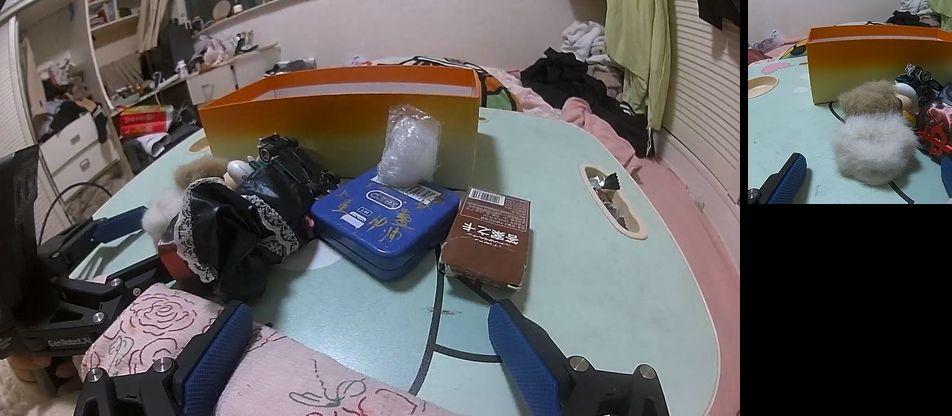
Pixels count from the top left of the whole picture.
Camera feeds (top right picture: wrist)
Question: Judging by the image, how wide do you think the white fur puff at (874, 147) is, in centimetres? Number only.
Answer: 5.3

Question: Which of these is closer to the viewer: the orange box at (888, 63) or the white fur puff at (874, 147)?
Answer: white fur puff

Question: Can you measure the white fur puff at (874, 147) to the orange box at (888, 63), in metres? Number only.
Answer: 0.108

